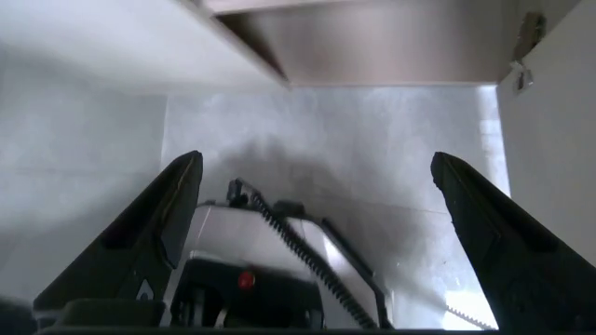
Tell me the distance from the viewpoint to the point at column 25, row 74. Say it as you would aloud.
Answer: Fifty-seven centimetres.
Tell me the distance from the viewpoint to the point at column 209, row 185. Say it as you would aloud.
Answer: Eighty-one centimetres.
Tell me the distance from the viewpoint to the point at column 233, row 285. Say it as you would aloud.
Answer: Fifty-four centimetres.
